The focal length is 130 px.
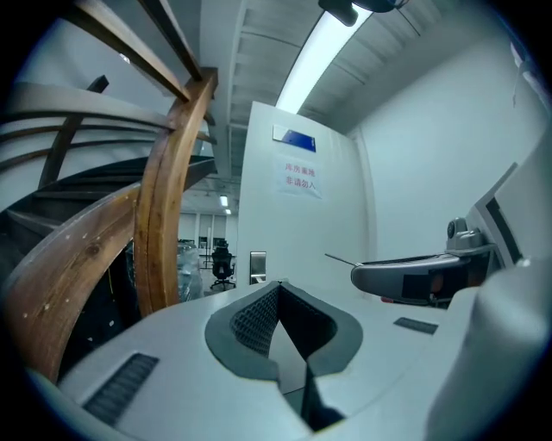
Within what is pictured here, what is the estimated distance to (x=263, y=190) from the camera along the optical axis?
58.1 cm

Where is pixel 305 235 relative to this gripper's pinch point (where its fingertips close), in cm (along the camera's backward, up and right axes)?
(-52.5, -2.7, 13.3)

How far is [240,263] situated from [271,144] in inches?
23.40

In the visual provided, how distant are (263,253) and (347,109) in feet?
4.81

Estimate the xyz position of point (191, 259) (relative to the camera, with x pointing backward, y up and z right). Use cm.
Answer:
(-98.6, -35.1, -75.0)

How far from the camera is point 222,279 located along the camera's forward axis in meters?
3.01

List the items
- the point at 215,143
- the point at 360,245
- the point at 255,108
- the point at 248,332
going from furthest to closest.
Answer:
the point at 215,143 > the point at 360,245 > the point at 255,108 > the point at 248,332

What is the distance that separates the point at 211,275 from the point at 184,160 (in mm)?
4122

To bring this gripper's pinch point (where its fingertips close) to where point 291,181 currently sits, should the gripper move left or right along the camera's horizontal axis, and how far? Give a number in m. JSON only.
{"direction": "right", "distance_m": 0.065}

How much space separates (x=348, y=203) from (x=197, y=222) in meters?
4.15

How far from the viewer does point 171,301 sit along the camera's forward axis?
418 mm

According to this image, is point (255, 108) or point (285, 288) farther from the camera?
point (255, 108)

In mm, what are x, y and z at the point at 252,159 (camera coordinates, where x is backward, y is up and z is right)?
(-576, 282, -118)

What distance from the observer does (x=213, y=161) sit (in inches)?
70.81

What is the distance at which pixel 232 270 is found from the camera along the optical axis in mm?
3309

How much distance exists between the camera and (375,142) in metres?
0.74

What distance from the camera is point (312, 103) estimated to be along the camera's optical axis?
105.0 centimetres

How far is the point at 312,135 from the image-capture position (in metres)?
0.73

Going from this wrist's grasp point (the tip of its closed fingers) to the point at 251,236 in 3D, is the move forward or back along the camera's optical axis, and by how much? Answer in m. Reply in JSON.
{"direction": "forward", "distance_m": 0.433}

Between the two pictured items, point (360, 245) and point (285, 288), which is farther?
point (360, 245)

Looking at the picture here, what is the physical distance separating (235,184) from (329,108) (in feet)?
7.70

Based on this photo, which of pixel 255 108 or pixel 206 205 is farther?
pixel 206 205

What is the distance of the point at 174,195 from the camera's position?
0.48 meters

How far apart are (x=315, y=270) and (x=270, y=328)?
0.61 m

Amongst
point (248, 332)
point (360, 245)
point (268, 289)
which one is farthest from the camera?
point (360, 245)

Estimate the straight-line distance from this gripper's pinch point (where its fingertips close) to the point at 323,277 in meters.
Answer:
0.64

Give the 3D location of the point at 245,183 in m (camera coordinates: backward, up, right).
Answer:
(-0.556, 0.162, -0.141)
